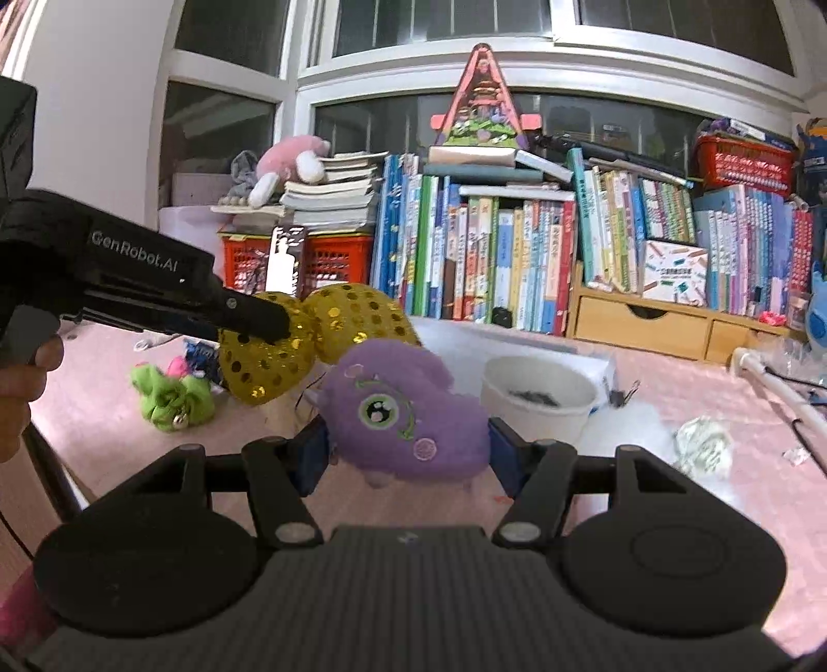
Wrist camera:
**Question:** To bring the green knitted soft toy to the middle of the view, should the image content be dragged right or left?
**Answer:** right

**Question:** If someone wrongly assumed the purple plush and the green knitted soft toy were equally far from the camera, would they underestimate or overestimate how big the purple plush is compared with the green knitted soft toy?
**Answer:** overestimate

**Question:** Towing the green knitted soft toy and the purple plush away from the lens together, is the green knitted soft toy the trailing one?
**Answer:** no

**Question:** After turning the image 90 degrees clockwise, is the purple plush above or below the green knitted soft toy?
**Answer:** below

